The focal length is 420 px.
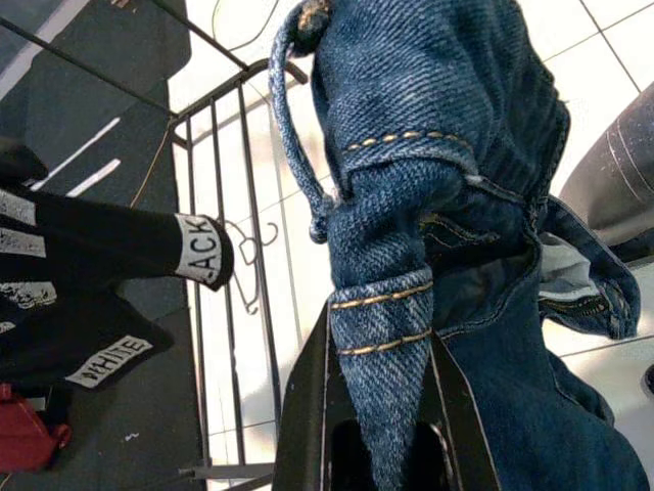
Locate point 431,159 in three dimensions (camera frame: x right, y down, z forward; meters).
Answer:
(0.017, -0.014, 0.069)

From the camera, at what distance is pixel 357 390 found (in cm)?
6.6

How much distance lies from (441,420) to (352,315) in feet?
0.069

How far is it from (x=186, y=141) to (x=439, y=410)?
1.351 meters

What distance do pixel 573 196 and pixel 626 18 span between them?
0.654 metres

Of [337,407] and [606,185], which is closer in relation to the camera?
[337,407]

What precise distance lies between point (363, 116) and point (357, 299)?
32mm

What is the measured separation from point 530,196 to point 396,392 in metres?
0.101

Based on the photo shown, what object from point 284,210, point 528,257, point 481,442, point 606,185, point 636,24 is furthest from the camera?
point 284,210

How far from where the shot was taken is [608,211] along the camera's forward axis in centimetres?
31.8

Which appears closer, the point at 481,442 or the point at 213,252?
the point at 481,442

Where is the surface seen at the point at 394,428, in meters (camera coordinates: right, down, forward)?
(0.010, 0.029, 0.064)

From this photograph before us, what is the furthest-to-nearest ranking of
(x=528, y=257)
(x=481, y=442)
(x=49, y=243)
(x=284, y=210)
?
1. (x=284, y=210)
2. (x=49, y=243)
3. (x=528, y=257)
4. (x=481, y=442)

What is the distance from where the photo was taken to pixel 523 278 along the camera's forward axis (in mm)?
144

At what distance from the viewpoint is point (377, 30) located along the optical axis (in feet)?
0.249

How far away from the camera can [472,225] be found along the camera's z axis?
12.0cm

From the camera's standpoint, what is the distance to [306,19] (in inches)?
3.30

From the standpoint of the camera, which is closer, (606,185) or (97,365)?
(606,185)

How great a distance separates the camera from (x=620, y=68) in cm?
74.7

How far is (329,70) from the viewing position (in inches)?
3.14

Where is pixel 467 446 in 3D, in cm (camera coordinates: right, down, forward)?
(2.1, 3.1, 6.2)

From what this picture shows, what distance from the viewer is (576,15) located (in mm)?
803
